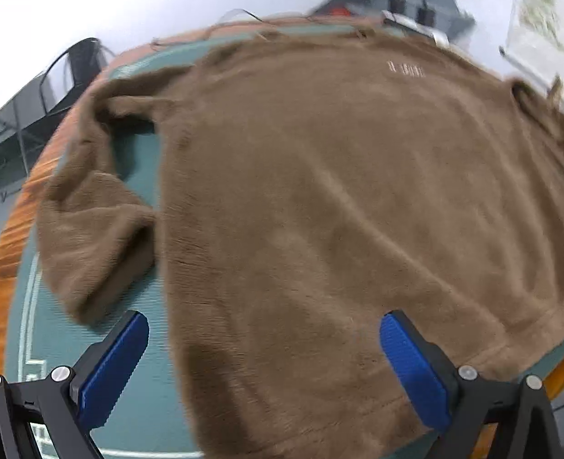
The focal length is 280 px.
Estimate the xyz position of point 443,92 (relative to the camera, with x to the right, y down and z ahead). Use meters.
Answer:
(0.232, -0.193, 0.314)

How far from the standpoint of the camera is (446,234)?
0.184 metres

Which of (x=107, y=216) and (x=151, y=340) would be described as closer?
(x=151, y=340)

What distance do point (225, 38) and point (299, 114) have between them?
16.59 inches

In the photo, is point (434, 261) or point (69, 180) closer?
point (434, 261)

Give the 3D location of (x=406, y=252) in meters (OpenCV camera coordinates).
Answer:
(0.085, 0.016, 0.177)

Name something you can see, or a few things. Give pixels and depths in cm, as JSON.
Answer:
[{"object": "green mat", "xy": [132, 408], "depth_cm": 12.6}, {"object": "brown fleece sweater", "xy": [338, 204], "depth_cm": 20.2}]

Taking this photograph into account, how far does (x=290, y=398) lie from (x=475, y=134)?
0.329 metres

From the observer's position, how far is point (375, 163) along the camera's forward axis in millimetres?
228

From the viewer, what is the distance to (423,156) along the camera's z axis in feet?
0.768

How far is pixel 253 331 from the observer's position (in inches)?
5.85

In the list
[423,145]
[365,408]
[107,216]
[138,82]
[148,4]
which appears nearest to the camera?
[365,408]

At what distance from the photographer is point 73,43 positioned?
4.170 ft

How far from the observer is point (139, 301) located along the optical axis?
169 millimetres

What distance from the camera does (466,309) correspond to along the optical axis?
0.150 meters

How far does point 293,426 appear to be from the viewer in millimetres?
117

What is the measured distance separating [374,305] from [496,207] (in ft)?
0.520

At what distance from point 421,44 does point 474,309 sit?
496 mm
